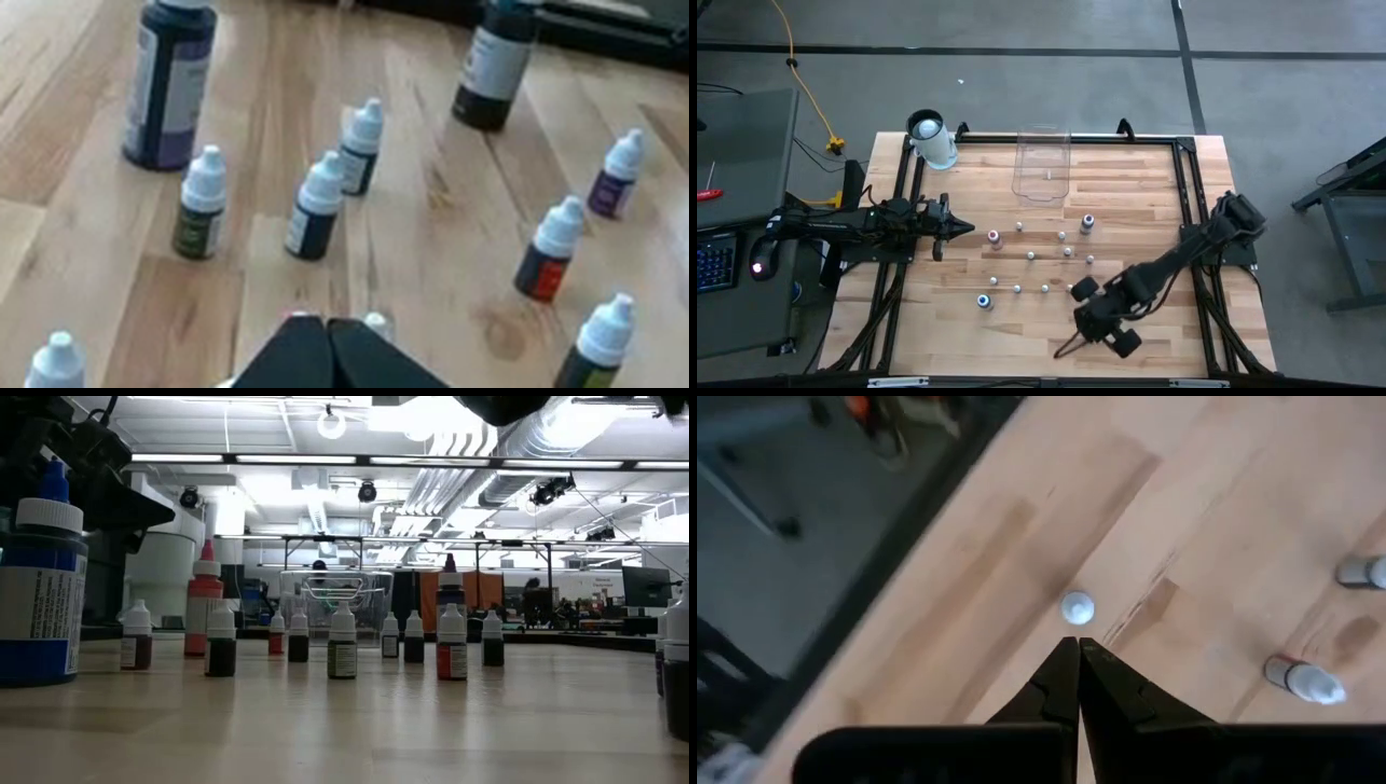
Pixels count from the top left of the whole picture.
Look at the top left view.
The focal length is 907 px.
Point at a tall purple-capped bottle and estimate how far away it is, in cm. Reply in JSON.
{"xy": [173, 51], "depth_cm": 40.2}
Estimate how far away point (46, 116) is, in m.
0.457
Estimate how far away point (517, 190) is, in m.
0.489
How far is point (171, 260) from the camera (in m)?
0.373
